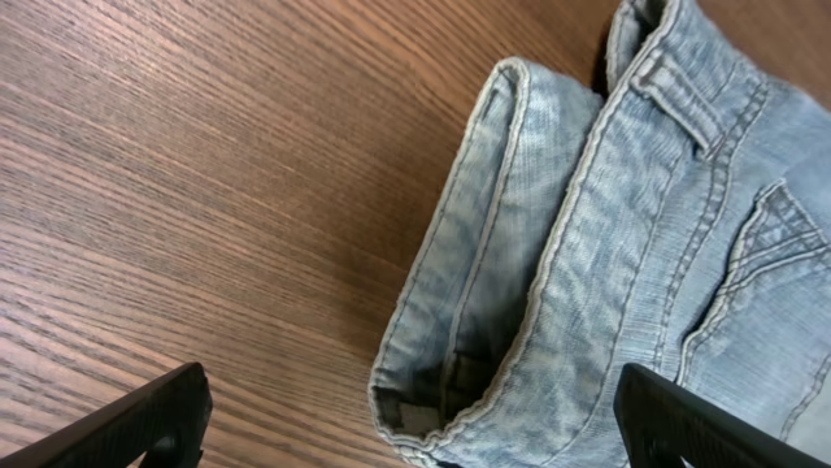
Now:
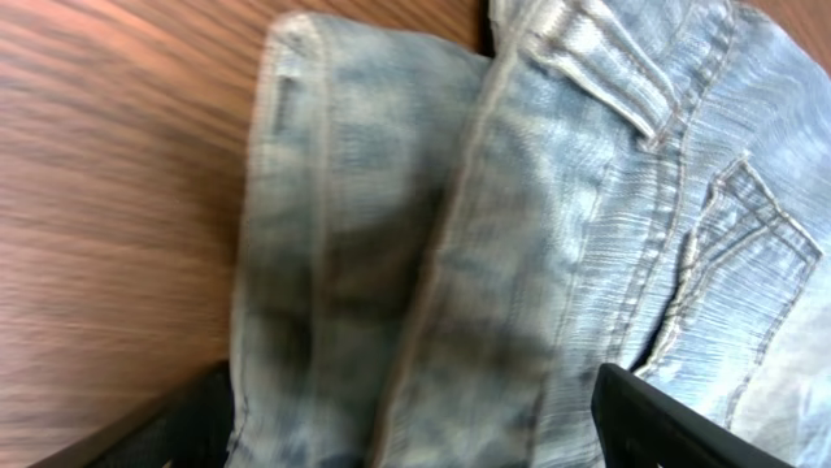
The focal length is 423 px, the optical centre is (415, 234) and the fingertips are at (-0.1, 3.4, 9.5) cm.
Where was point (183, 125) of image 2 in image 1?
[435, 110]
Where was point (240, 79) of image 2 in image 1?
[466, 91]
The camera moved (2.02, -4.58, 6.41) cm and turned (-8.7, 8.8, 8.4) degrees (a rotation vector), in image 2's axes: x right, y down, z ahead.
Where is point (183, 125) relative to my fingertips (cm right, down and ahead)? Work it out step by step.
Match in image 1: (435, 110)
Lens distortion: small
Corrected for the turn = (435, 110) rotated by (8.7, -8.8, -8.4) degrees = (345, 38)
Parallax in x = 345 − 183 = 162 px
Pixels from centre = 345 − 415 = -70 px
Depth = (focal length × move right − pixels from centre × move ahead) / parallax = (423 × 2.02 − (-70) × 6.41) / 162 = (854.46 − (-448.7)) / 162 = 1303.16 / 162 = 8.0 cm
Right of the camera = (x − centre x) × depth / focal length = (183 − 415) × 8.0 / 423 = -4.4 cm
Down from the camera = (y − centre y) × depth / focal length = (125 − 234) × 8.0 / 423 = -2.1 cm
Offset = (right, down, depth) − fingertips = (-4.4, -2.1, 8.0) − (-0.1, 3.4, 9.5) = (-4.3, -5.5, -1.5) cm
Would the fingertips close on that exact spot? no
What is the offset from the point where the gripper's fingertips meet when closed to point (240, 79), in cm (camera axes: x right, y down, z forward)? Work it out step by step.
Match in image 1: (466, 91)
Lens distortion: small
Corrected for the turn = (466, 91) rotated by (8.7, -8.8, -8.4) degrees = (374, 14)
Parallax in x = 374 − 240 = 134 px
Pixels from centre = 374 − 415 = -41 px
Depth = (focal length × move right − pixels from centre × move ahead) / parallax = (423 × 2.02 − (-41) × 6.41) / 134 = (854.46 − (-262.81)) / 134 = 1117.27 / 134 = 8.3 cm
Right of the camera = (x − centre x) × depth / focal length = (240 − 415) × 8.3 / 423 = -3.4 cm
Down from the camera = (y − centre y) × depth / focal length = (79 − 234) × 8.3 / 423 = -3.0 cm
Offset = (right, down, depth) − fingertips = (-3.4, -3.0, 8.3) − (-0.1, 3.4, 9.5) = (-3.3, -6.4, -1.2) cm
Would the fingertips close on that exact spot? no
